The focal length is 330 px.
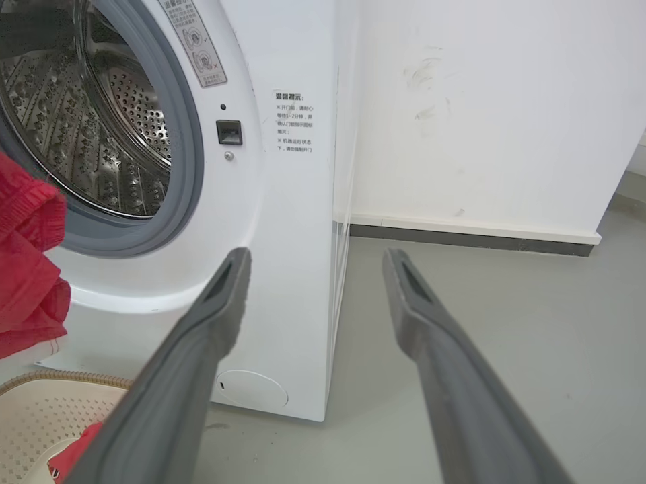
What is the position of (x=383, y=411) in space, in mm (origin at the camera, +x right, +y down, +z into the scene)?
(106, 297, 582)

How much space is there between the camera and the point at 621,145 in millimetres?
786

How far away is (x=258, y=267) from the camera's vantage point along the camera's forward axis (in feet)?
1.194

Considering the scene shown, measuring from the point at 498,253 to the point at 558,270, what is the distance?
15.2cm

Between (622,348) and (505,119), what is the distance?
22.11 inches

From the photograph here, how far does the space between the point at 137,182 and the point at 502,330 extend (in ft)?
2.579

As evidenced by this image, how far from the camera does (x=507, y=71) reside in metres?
0.742

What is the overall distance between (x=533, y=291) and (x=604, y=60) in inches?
21.22

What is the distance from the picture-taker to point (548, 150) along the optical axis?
2.672 ft

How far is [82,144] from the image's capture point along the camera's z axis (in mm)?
538

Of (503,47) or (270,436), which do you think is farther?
(503,47)

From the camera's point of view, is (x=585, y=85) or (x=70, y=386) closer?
(x=70, y=386)

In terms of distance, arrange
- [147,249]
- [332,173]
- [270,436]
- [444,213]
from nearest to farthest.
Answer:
[332,173] < [147,249] < [270,436] < [444,213]

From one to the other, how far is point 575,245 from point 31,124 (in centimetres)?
124.3

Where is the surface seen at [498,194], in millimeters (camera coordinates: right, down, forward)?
(467, -127, 891)

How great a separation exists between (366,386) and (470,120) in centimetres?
65.6

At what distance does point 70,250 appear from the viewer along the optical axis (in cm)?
42.5

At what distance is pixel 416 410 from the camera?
58.5 cm

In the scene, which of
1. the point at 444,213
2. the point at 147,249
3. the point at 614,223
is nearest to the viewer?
the point at 147,249

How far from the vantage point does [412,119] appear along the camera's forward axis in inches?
32.69

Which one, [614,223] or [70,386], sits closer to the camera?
[70,386]

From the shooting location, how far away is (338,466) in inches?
19.98

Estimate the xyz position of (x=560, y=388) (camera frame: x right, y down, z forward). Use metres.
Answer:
(0.442, 0.274, 0.619)
